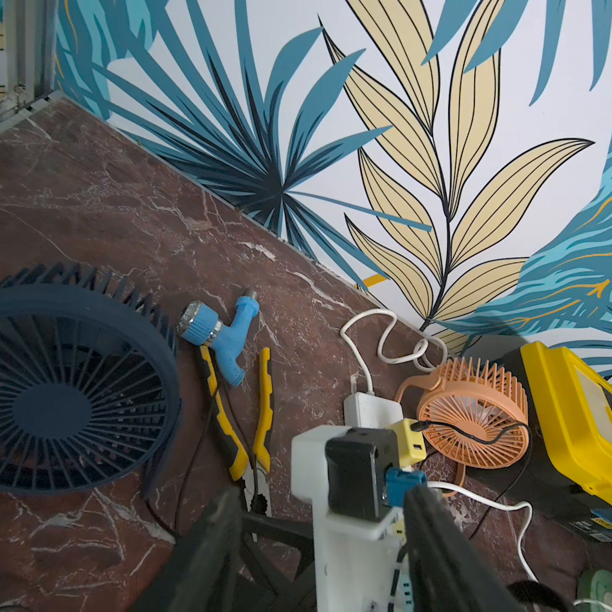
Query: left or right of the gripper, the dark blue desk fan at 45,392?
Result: Left.
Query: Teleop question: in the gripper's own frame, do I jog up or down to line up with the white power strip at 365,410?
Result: Down.
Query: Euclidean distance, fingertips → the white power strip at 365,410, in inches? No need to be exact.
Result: 13 inches.
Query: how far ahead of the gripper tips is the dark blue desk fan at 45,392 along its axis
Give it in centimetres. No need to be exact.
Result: 9 centimetres.
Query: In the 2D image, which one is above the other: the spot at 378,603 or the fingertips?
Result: The fingertips.
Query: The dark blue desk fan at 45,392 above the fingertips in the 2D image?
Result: Yes.
